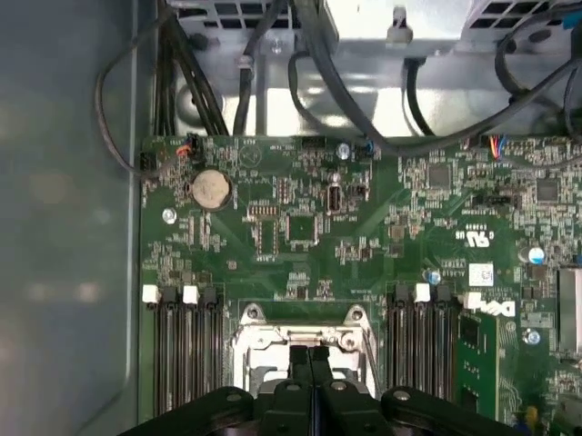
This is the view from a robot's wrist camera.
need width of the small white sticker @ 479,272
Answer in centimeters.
Approximately 1.3 cm.
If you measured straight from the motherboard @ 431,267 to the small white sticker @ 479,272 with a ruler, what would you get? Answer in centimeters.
Approximately 2.6 cm.
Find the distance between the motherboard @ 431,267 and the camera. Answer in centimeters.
Approximately 19.2 cm.
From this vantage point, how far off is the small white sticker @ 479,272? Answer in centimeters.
Approximately 19.2 cm.
